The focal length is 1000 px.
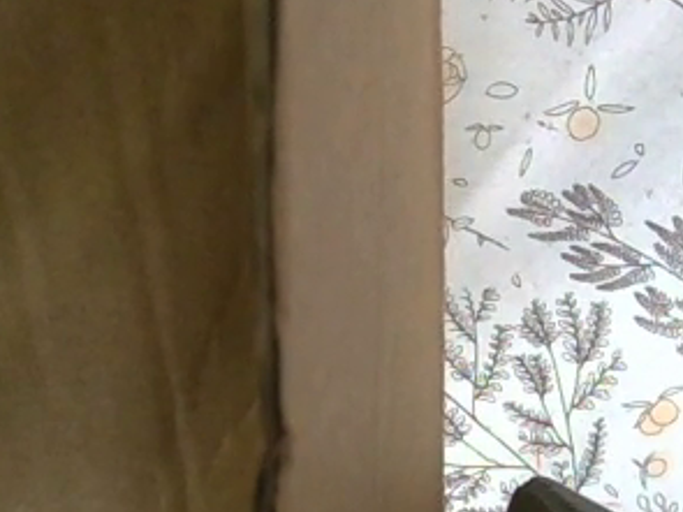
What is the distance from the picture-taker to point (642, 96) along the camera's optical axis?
0.30 metres

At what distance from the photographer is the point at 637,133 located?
0.30m

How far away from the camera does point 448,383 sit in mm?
318

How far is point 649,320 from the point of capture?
1.046ft

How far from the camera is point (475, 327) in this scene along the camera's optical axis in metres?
0.31

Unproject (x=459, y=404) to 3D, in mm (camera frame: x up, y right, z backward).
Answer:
(-47, 37, -321)

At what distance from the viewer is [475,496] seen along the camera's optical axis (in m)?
0.33

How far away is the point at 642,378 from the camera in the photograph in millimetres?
325

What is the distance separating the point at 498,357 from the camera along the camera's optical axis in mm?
318

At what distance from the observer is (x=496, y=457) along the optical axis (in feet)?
1.08
